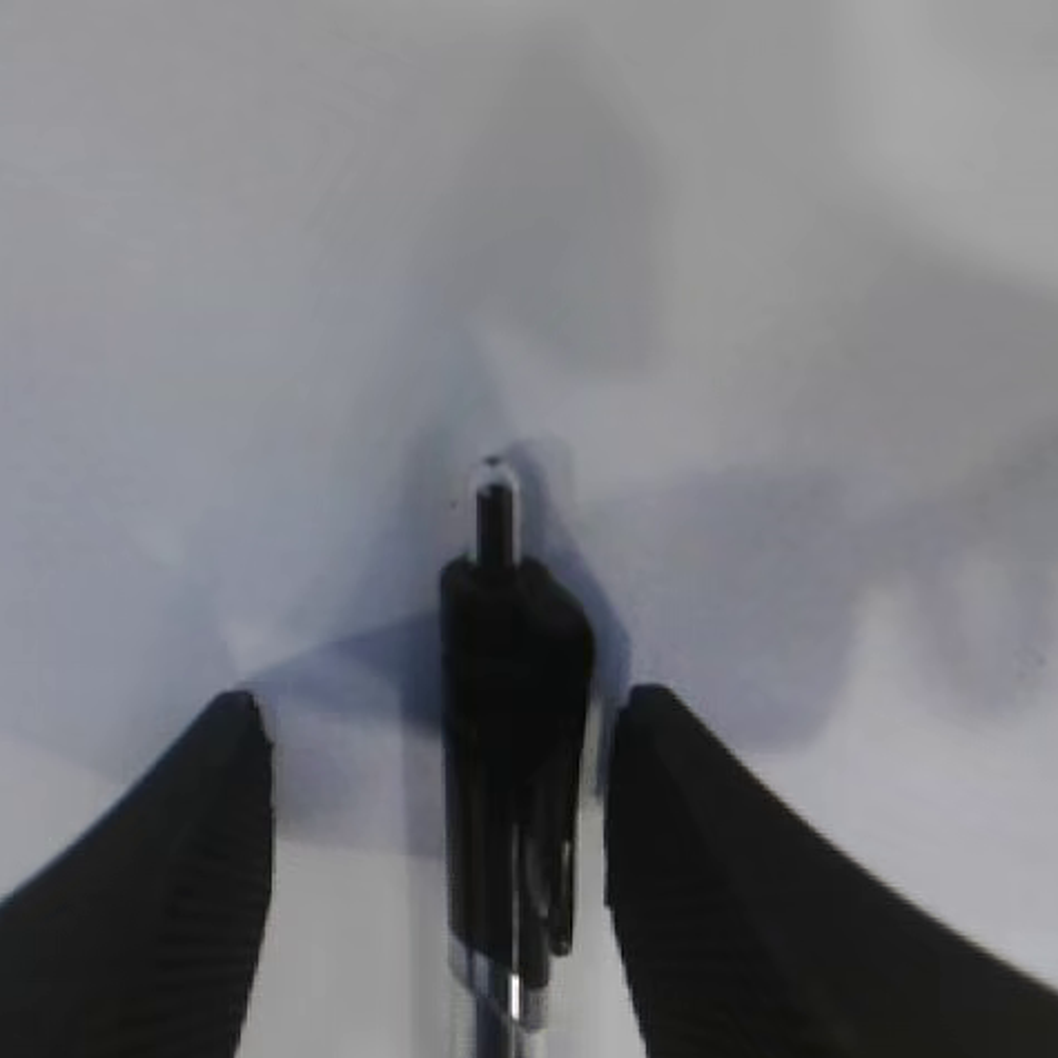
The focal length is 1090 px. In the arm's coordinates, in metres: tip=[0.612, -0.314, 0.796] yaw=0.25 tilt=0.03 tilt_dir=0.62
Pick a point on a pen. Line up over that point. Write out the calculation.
Pen: at (517, 640)
Where the gripper would land: (435, 721)
Offset right in the picture: about 0.008 m
Offset up in the picture: about 0.014 m
Picture right, in the arm's axes = (cos(yaw), sin(yaw)) = (cos(0.25), sin(0.25)) = (0.969, 0.247)
Picture up, in the arm's axes = (-sin(yaw), cos(yaw)) = (-0.247, 0.969)
Move = offset right * picture right + offset up * picture up = 0.008 * (0.969, 0.247) + 0.014 * (-0.247, 0.969) = (0.004, 0.016) m
New position = tip + move = (0.612, -0.314) + (0.004, 0.016) = (0.616, -0.298) m
Distance to move = sqrt(0.004^2 + 0.016^2) = 0.016 m
Lined up to begin with (within 0.02 m)? 0.016 < 0.02, so yes
